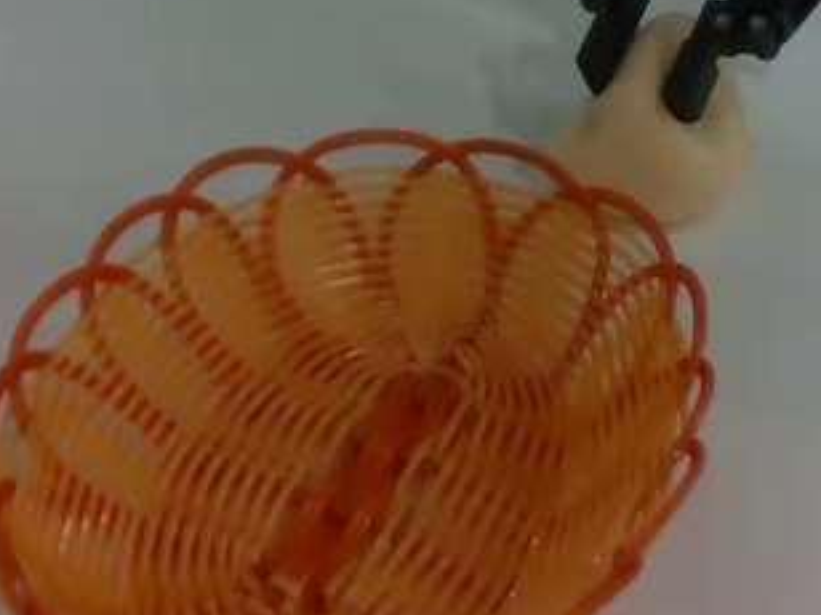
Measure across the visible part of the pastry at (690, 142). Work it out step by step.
Real size ≈ 4.9 cm
Edges: (614, 80), (737, 181)
Size in the image = √((737 - 614)² + (181 - 80)²) = 159 px
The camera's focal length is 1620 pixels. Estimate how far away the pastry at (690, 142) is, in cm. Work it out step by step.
Depth = focal length × real size / size in the image = 1620 × 4.9 / 159 = 49.9 cm
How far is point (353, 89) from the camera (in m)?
0.508
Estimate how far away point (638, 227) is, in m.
0.438
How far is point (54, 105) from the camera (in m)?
0.481
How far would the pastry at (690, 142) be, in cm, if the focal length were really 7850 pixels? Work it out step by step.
Depth = focal length × real size / size in the image = 7850 × 4.9 / 159 = 241.9 cm
